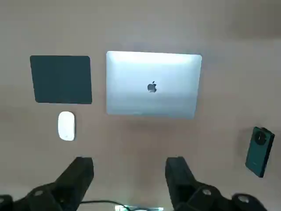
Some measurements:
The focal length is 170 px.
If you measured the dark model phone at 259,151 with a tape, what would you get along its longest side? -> My estimate is 16.0 cm.
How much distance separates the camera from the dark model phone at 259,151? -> The dark model phone at 259,151 sits about 56.5 cm away.
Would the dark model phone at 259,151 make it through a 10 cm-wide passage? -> Yes
